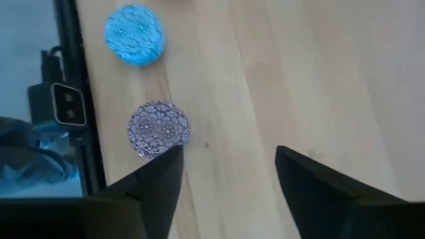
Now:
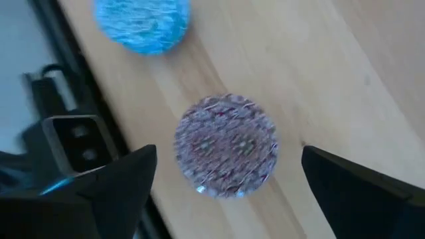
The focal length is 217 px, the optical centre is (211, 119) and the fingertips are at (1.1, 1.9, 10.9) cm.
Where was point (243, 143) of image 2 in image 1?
[168, 130]
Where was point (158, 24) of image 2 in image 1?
[141, 51]
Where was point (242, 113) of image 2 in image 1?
[172, 115]
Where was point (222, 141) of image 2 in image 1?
[157, 127]
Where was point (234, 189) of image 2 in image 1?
[155, 154]
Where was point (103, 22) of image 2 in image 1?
[108, 38]
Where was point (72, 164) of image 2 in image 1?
[58, 115]
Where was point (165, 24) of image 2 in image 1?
[145, 52]
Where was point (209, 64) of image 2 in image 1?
[166, 82]
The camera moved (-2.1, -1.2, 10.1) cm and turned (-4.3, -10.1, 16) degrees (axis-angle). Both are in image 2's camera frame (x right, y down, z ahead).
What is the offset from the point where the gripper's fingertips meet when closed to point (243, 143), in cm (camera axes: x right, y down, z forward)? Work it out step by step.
Same point in image 1: (168, 130)
Lens distortion: small
Without the rotation = (168, 130) rotated by (4.3, 10.1, -16) degrees = (209, 120)
Parallax in x = 209 - 243 = -34 px
Pixels from centre = 209 - 211 = -2 px
Depth = (focal length * move right - pixels from centre * move ahead) / parallax = (217 * (-2.1) - (-2) * 10.1) / (-34) = (-455.7 - (-20.2)) / (-34) = -435.5 / (-34) = 12.8 cm
Right of the camera = (x - centre x) * depth / focal length = (243 - 211) * 12.8 / 217 = 1.9 cm
Down from the camera = (y - centre y) * depth / focal length = (143 - 119) * 12.8 / 217 = 1.4 cm
Offset = (right, down, depth) - fingertips = (1.9, 1.4, 12.8) - (1.1, 1.9, 10.9) = (0.8, -0.5, 1.9) cm
Would the fingertips close on that exact spot? no
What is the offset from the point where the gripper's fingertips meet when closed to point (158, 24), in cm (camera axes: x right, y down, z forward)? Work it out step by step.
Same point in image 1: (141, 51)
Lens distortion: small
Without the rotation = (141, 51) rotated by (4.3, 10.1, -16) degrees = (162, 53)
Parallax in y = 53 - 24 = 29 px
Pixels from centre = 53 - 119 = -66 px
Depth = (focal length * move down - pixels from centre * move ahead) / parallax = (217 * (-1.2) - (-66) * 10.1) / 29 = (-260.4 - (-666.6)) / 29 = 406.2 / 29 = 14.0 cm
Right of the camera = (x - centre x) * depth / focal length = (158 - 211) * 14.0 / 217 = -3.4 cm
Down from the camera = (y - centre y) * depth / focal length = (24 - 119) * 14.0 / 217 = -6.1 cm
Offset = (right, down, depth) - fingertips = (-3.4, -6.1, 14.0) - (1.1, 1.9, 10.9) = (-4.5, -8.0, 3.1) cm
Would the fingertips close on that exact spot? no
